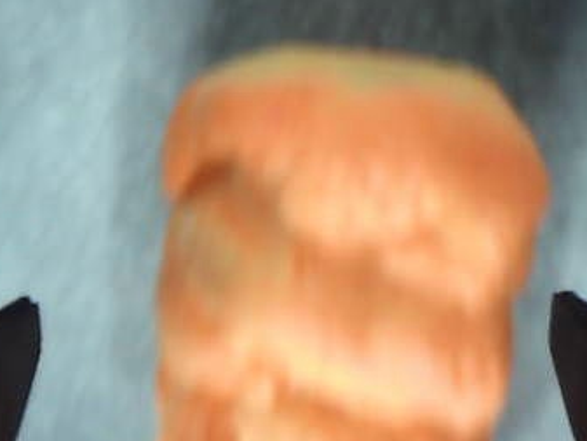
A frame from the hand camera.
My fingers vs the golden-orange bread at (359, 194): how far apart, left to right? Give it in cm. right by 0.7 centimetres
